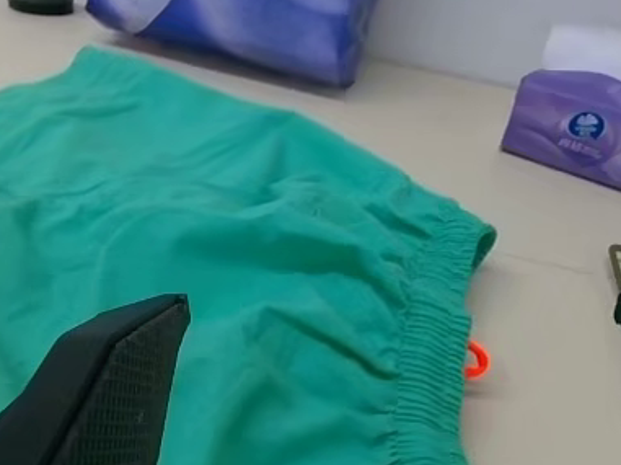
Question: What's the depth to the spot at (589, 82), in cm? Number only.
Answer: 47.8

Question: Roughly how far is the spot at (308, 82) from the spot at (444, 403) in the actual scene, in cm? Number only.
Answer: 41.6

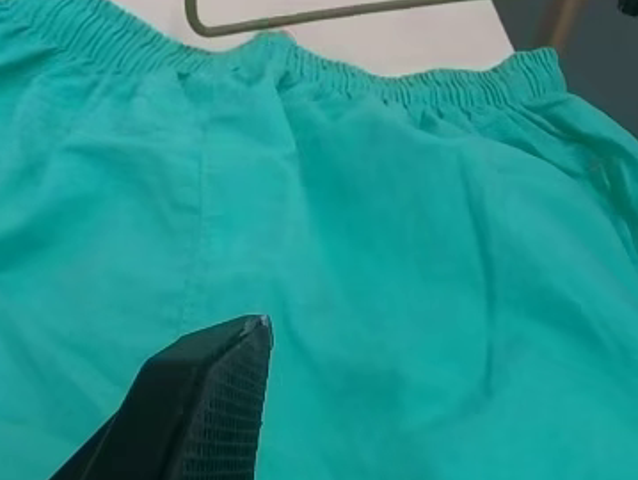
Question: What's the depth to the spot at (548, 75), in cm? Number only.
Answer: 29.1

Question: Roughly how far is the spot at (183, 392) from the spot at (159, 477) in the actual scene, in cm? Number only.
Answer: 1.2

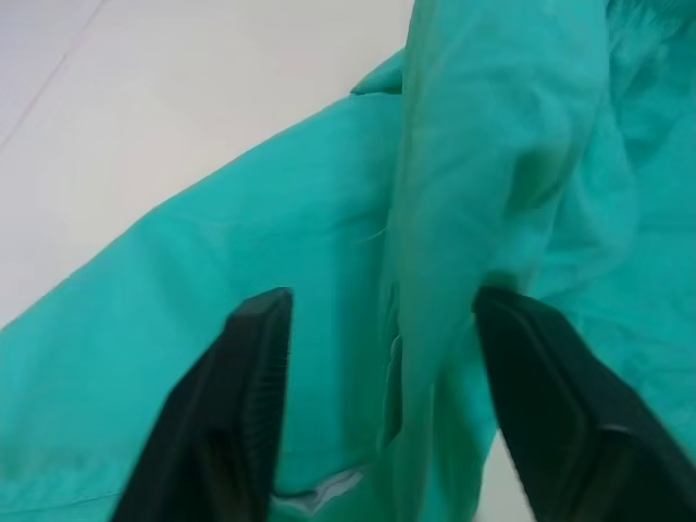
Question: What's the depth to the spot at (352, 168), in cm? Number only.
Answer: 18.0

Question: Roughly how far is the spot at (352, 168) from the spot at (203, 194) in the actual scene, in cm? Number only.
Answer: 6.4

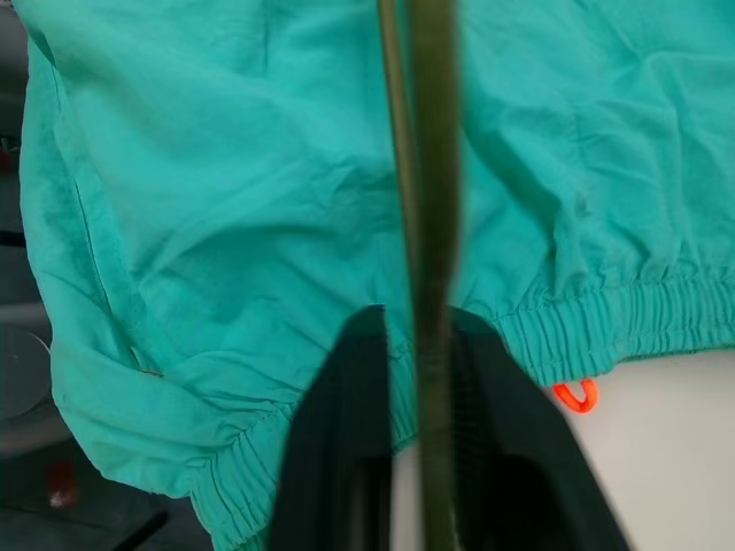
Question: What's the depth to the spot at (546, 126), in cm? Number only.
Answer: 12.7

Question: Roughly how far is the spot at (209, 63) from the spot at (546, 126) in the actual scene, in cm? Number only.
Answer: 9.7

